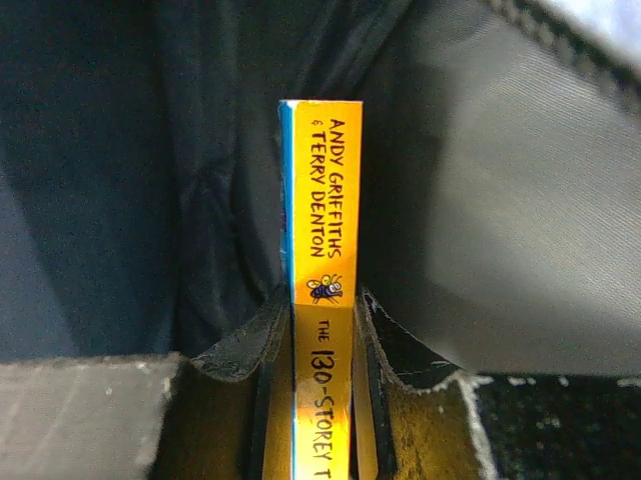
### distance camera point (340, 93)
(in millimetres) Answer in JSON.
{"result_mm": 153}

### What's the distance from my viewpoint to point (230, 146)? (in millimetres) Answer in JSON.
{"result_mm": 186}

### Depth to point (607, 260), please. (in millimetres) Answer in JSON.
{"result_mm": 110}

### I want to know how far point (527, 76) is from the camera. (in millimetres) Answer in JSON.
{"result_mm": 112}

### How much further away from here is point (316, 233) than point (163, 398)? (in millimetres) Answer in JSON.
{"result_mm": 73}

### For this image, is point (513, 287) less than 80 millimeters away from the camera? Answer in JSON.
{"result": false}

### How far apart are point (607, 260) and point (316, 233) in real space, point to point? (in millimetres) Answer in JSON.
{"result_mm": 82}

